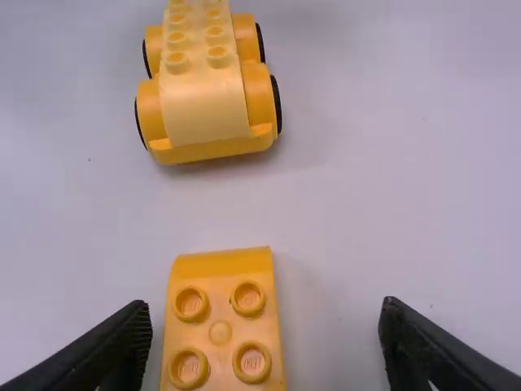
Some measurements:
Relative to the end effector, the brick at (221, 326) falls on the left.
